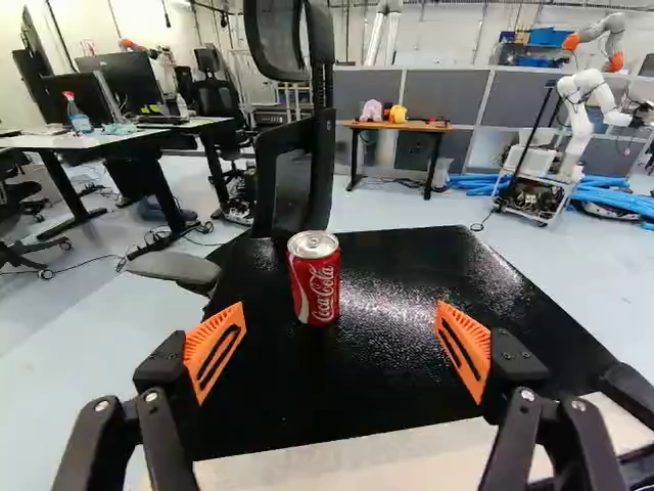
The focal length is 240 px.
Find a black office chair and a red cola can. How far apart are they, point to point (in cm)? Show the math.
Black office chair: at (293, 174), depth ~ 59.4 cm
Red cola can: at (315, 279), depth ~ 27.4 cm
Gap across the image ~ 24.2 cm
Depth gap = 59.4 - 27.4 = 32.0 cm
Total distance = sqrt(gap across the image**2 + depth gap**2) = sqrt(24.2**2 + 32.0**2) = 40.1 cm
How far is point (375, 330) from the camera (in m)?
0.315
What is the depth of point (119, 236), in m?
1.991
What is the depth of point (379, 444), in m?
0.219
